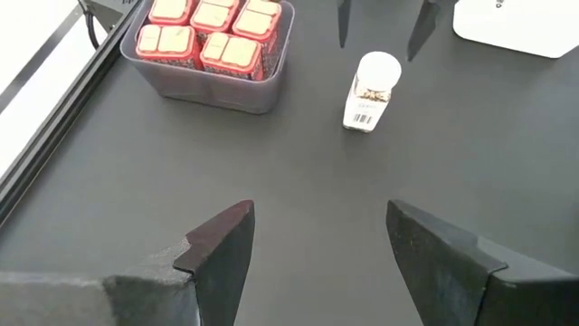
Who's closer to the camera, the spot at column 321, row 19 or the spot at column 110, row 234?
The spot at column 110, row 234

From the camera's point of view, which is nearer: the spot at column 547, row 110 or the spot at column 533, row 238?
The spot at column 533, row 238

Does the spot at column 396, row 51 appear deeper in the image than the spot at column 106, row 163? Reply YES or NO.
YES

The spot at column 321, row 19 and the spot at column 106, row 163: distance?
39.3 centimeters

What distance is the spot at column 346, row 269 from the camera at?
33.8 centimeters

